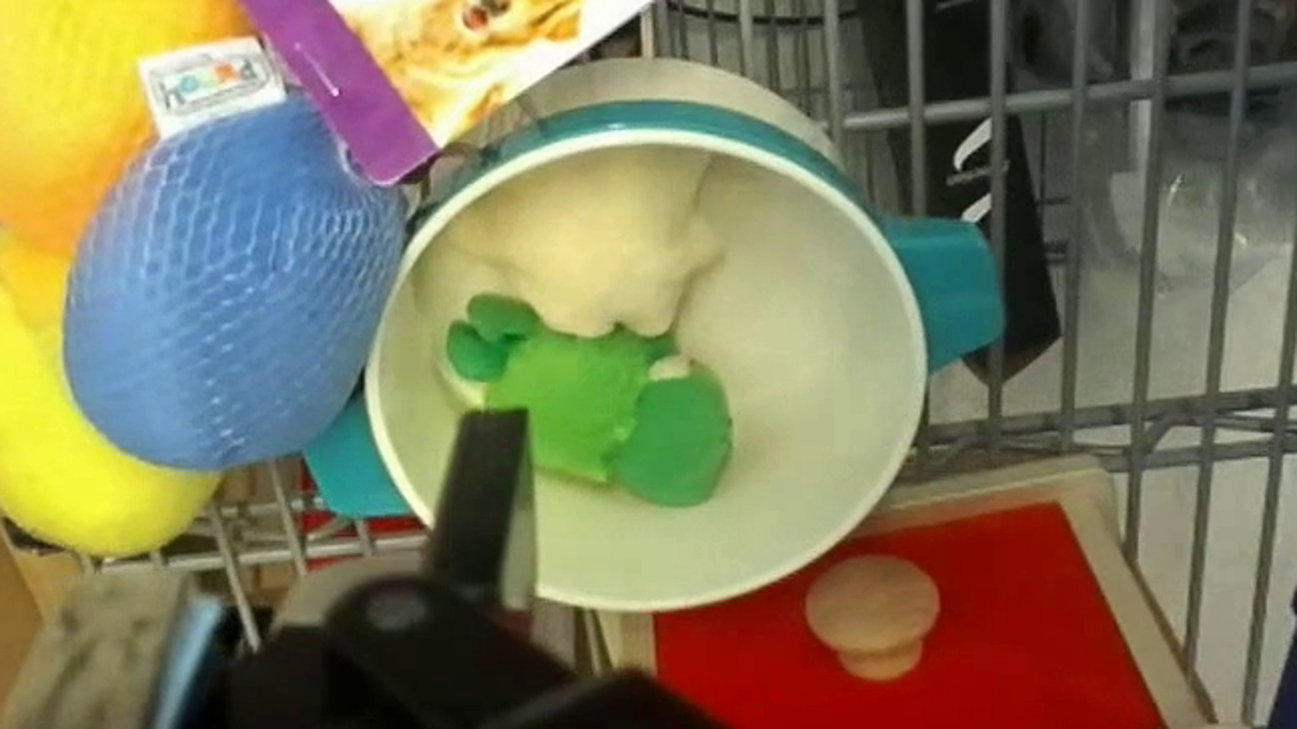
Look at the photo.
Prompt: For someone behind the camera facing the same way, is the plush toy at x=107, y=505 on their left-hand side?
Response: Yes

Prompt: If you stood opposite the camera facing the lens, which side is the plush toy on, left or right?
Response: Right

